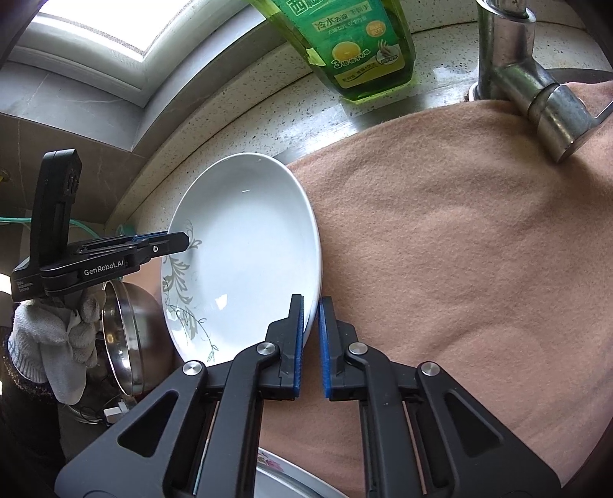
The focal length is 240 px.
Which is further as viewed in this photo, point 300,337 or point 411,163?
point 411,163

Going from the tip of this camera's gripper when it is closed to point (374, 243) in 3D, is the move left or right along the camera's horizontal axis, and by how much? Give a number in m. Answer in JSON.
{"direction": "right", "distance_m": 0.037}

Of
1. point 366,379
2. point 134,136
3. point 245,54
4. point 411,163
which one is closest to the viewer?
point 366,379

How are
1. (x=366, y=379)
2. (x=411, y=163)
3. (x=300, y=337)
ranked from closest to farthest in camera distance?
1. (x=366, y=379)
2. (x=300, y=337)
3. (x=411, y=163)

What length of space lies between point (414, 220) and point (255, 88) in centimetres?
23.3

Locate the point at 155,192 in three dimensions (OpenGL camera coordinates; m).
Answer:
(-0.293, 0.095, -0.378)

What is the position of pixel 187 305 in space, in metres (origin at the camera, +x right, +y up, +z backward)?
(-0.114, -0.060, -0.197)

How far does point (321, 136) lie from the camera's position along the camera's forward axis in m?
0.20

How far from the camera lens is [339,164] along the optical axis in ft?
0.49

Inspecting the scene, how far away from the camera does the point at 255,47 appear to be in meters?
0.18

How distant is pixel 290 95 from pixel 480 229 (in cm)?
23.5

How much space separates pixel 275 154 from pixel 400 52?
0.15 m

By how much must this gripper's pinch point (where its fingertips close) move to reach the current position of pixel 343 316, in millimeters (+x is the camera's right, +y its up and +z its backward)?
(20, -8, -6)

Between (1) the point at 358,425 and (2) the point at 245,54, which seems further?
(2) the point at 245,54

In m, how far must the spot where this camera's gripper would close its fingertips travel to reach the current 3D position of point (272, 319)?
0.04

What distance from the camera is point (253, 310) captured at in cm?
16.5

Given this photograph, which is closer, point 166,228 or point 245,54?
point 245,54

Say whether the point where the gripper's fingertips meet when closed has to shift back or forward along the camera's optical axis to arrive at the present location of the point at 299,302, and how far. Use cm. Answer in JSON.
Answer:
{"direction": "back", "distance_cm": 2.3}

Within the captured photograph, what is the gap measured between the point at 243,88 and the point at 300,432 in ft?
1.12

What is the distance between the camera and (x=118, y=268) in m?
0.12

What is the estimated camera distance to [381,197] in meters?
0.13

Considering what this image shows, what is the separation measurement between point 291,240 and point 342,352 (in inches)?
3.58

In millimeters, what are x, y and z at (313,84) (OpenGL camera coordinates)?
(6, 172, -217)

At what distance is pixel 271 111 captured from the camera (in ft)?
0.79

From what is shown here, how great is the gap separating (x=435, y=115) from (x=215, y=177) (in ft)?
0.56

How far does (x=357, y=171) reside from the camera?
14.4 centimetres

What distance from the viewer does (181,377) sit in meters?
0.06
